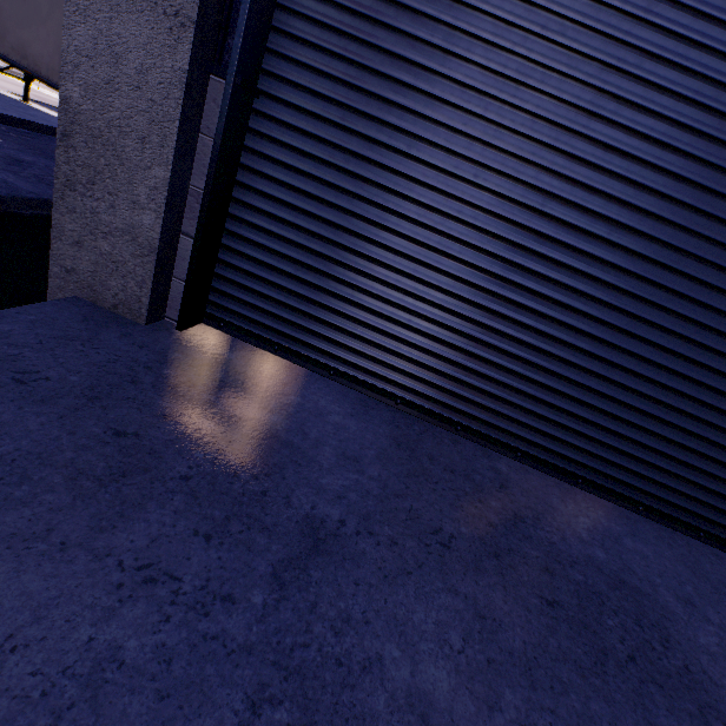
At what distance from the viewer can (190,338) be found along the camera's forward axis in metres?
2.54

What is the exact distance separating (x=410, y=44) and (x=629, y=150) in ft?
4.32

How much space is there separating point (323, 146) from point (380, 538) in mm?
2183

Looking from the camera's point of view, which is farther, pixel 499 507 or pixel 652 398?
pixel 652 398

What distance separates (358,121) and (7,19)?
13950 millimetres

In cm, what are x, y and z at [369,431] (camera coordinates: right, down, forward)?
(4, 43, 235)

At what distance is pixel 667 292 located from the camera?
2225 mm

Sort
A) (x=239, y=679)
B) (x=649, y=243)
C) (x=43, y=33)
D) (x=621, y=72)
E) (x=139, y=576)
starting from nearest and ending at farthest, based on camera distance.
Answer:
(x=239, y=679)
(x=139, y=576)
(x=621, y=72)
(x=649, y=243)
(x=43, y=33)

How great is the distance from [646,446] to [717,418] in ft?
1.43

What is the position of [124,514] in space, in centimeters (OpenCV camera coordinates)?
(-82, 52, 131)

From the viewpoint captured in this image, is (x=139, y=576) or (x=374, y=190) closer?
(x=139, y=576)

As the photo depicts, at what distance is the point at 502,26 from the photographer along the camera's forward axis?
6.39 feet

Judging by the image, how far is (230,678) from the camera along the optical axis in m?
1.02

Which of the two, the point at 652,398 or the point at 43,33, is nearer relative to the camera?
the point at 652,398

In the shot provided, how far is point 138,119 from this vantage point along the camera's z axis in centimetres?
205

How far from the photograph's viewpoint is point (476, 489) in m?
2.24

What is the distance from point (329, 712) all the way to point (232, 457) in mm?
1008

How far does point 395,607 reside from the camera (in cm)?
137

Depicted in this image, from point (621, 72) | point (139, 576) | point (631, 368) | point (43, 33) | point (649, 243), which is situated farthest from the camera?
point (43, 33)

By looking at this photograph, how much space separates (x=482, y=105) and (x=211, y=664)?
2.69 metres

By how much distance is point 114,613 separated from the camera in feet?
3.45

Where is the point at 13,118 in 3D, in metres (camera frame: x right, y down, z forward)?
(-8.59, -6.01, 9.40)

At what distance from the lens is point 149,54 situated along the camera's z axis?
193cm
